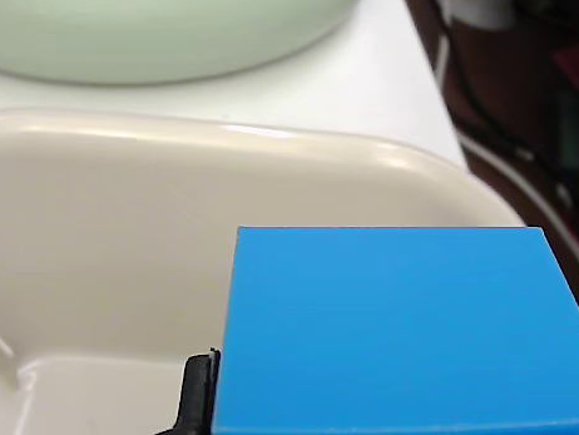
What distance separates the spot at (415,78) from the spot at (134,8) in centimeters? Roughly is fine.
15 cm.
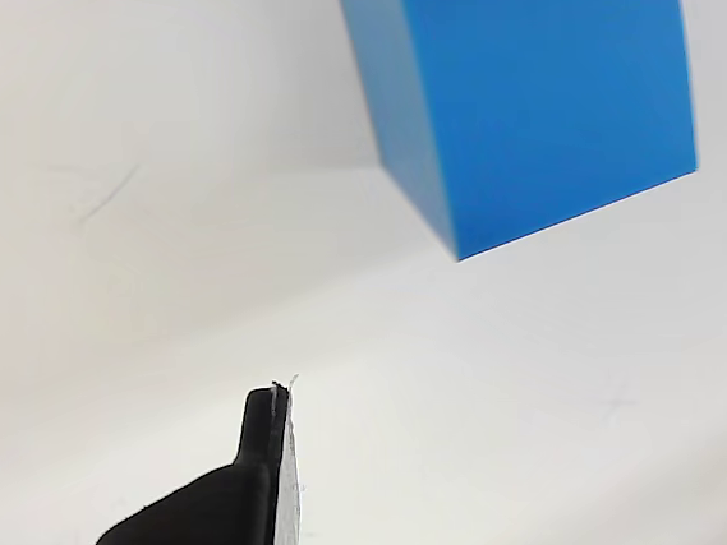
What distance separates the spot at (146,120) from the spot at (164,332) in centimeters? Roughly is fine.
5 cm.
